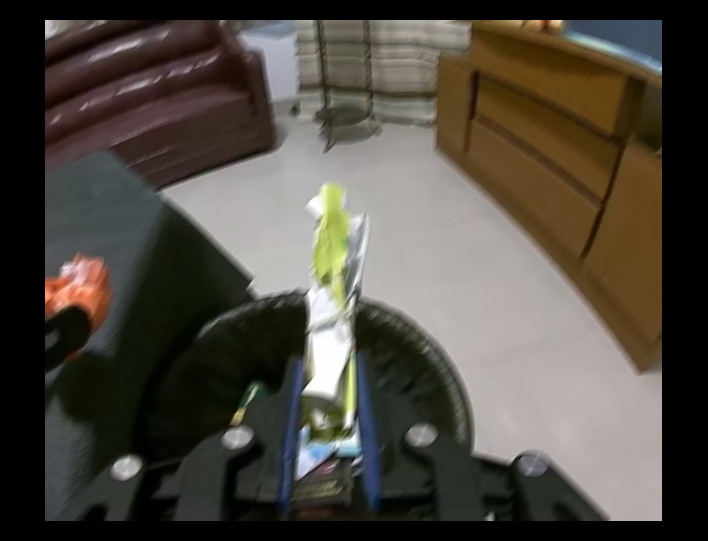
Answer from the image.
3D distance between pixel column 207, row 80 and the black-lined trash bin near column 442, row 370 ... 197.4 centimeters.
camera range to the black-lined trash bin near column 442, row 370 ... 26.5 centimeters.
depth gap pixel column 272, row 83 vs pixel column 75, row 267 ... 190.6 centimeters.
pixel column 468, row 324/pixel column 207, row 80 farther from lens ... Pixel column 207, row 80.
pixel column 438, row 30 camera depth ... 149.4 centimeters.
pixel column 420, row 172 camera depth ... 149.1 centimeters.
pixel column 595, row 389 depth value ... 70.0 centimeters.
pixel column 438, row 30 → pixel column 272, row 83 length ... 107.3 centimeters.
